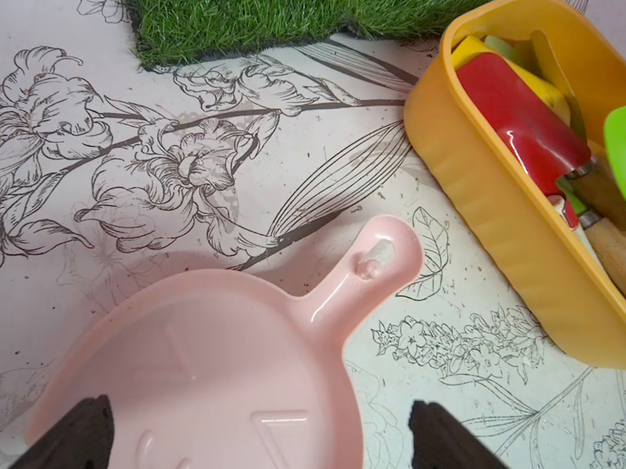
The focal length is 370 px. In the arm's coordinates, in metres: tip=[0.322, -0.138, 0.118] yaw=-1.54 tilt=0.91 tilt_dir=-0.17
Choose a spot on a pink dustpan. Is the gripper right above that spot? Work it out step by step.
Pink dustpan: pixel (208, 373)
Where the gripper would land: (212, 405)
Offset right in the image: about -0.003 m
Offset up in the image: about 0.013 m
Image right, in the arm's axes = (cos(yaw), sin(yaw)) = (cos(-1.54), sin(-1.54)) = (0.031, -1.000)
Image up, in the arm's axes = (-sin(yaw), cos(yaw)) = (1.000, 0.031)
Move = offset right * image right + offset up * image up = -0.003 * (0.031, -1.000) + 0.013 * (1.000, 0.031) = (0.013, 0.003) m
New position = tip + move = (0.322, -0.138) + (0.013, 0.003) = (0.335, -0.135) m
Length of the move = sqrt(0.013^2 + 0.003^2) = 0.013 m
Lined up (within 0.02 m)? 0.013 < 0.02, so yes
